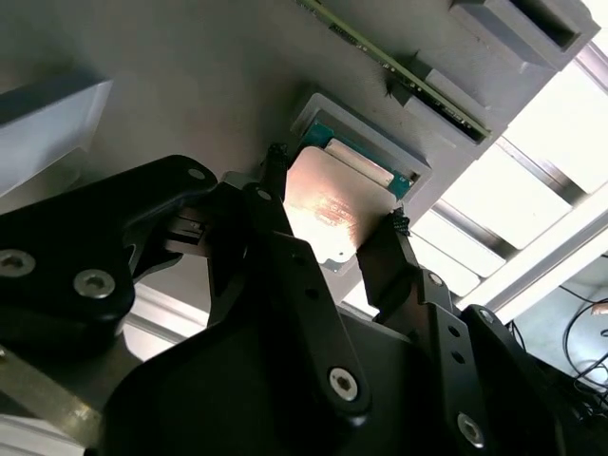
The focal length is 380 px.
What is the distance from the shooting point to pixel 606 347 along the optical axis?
1.257 m

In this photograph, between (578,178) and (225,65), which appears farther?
(578,178)

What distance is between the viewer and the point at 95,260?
6.8 cm

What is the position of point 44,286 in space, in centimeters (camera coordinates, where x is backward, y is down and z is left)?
(-5.9, 1.0, 4.1)

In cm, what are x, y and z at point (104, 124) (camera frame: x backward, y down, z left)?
(-15.5, -4.2, 8.2)

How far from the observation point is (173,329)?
22.9cm

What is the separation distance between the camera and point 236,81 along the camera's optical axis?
5.70 inches

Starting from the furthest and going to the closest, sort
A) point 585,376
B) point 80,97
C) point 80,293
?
point 585,376 > point 80,97 > point 80,293

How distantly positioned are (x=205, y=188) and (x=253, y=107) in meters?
0.059

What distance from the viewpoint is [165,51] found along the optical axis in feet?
0.458

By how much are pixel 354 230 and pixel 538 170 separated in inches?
3.65

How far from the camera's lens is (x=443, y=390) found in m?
0.071

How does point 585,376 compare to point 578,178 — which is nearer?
point 578,178

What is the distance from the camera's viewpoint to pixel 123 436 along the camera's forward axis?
5.0cm

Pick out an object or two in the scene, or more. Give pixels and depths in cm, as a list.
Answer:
- cpu [324, 204]: 14.5 cm

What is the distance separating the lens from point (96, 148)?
0.160 metres

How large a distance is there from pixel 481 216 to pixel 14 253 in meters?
0.181

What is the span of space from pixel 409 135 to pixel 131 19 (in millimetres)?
113
